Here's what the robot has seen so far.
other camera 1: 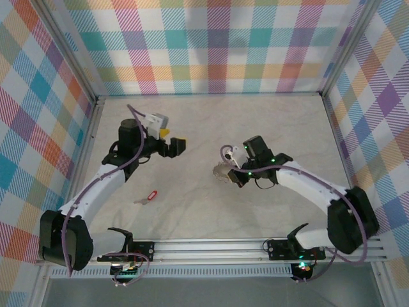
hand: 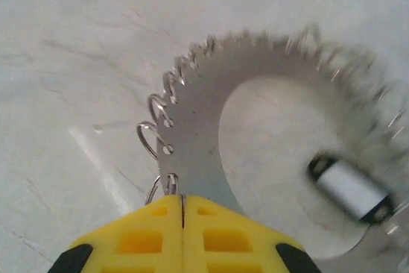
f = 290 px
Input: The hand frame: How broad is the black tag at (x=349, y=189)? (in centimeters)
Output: 2.4
